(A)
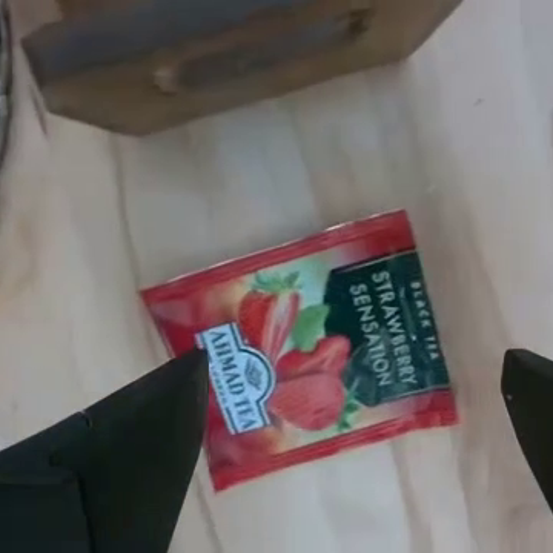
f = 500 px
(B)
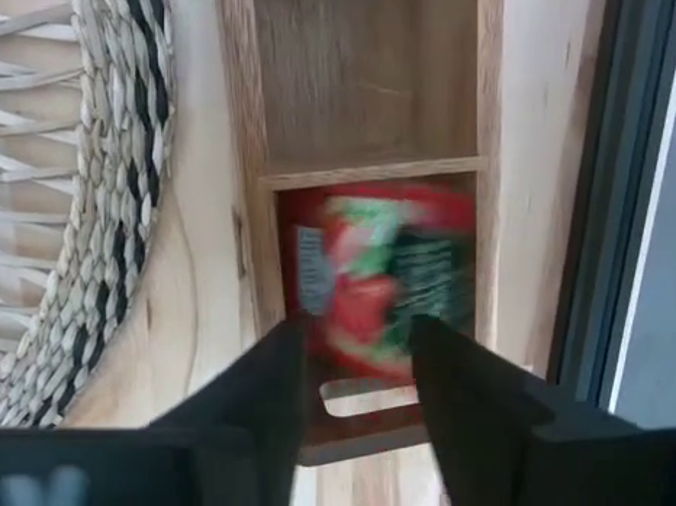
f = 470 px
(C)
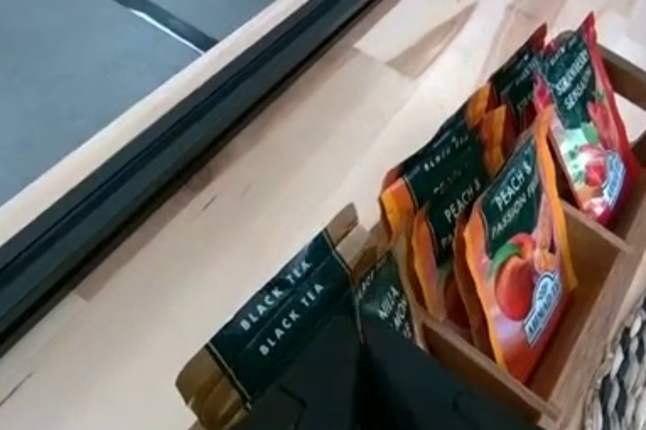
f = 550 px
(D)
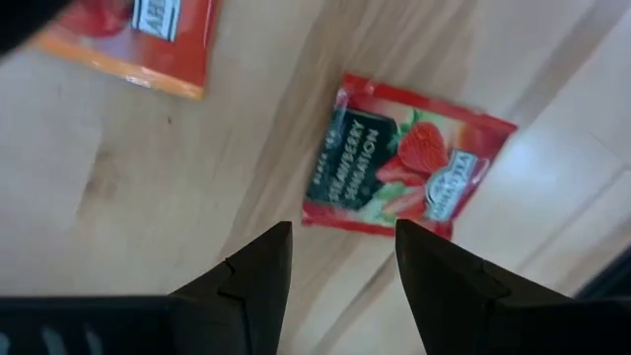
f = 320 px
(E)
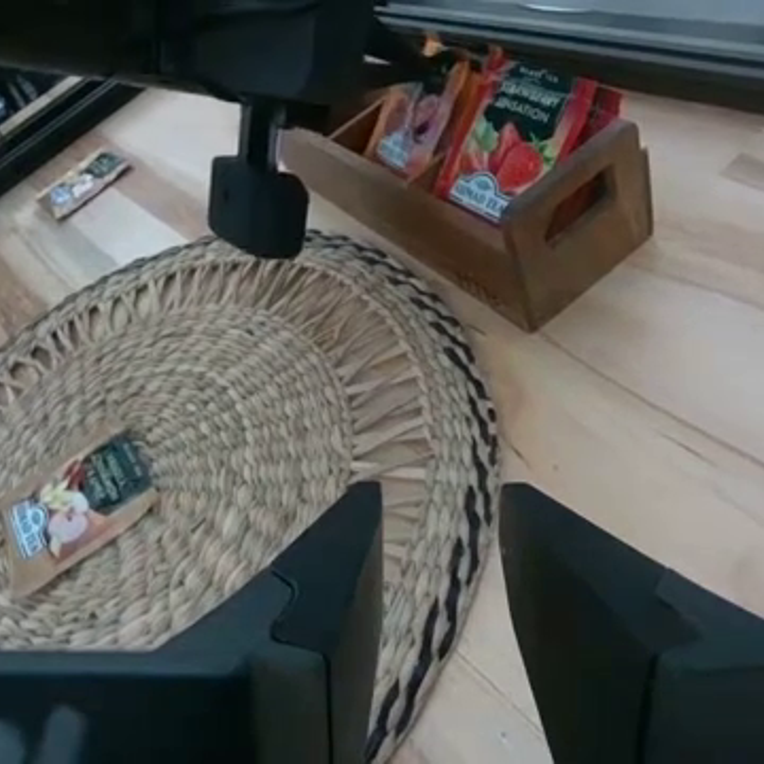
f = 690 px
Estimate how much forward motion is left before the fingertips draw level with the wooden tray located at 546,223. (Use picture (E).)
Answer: roughly 18.5 cm
